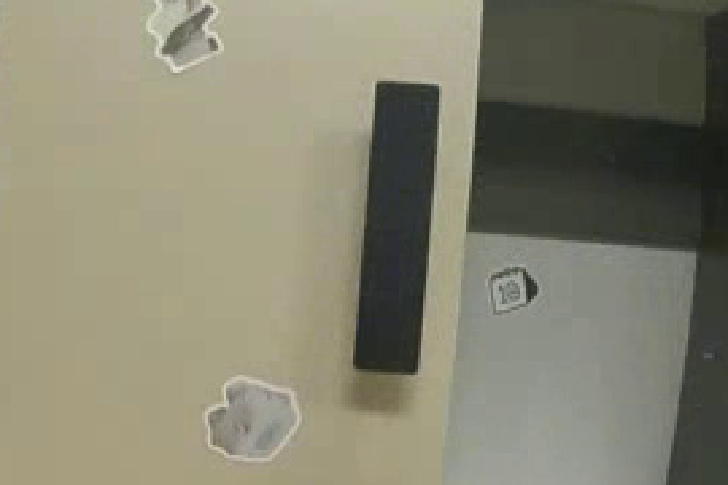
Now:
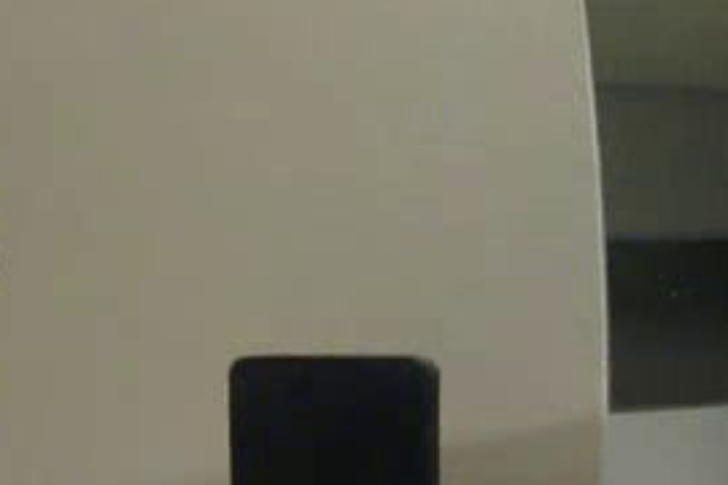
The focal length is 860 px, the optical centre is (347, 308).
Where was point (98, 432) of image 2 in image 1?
[239, 144]
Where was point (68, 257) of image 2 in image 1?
[234, 54]
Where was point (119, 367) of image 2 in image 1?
[255, 111]
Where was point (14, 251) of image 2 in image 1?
[205, 49]
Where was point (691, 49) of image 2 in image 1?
out of view
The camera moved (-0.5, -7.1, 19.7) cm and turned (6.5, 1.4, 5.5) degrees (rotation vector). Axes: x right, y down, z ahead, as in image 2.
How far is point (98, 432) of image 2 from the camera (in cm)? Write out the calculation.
In image 1: (239, 144)
Lens distortion: too large to triangulate
Depth by eye: about 20.4 cm
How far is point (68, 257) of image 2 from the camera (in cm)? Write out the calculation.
In image 1: (234, 54)
Lens distortion: too large to triangulate
Depth by eye: about 20.5 cm
